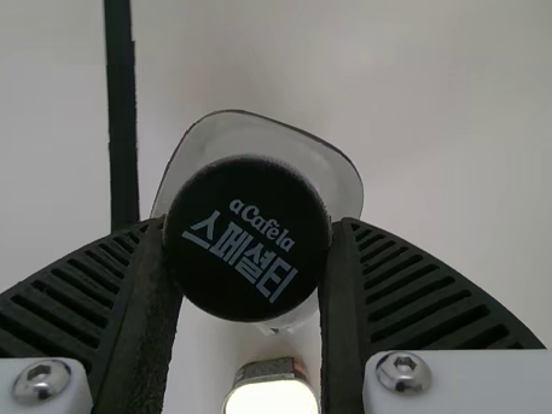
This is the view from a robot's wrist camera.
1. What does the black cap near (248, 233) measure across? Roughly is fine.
4 centimetres
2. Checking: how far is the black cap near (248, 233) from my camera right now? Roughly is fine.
11 centimetres
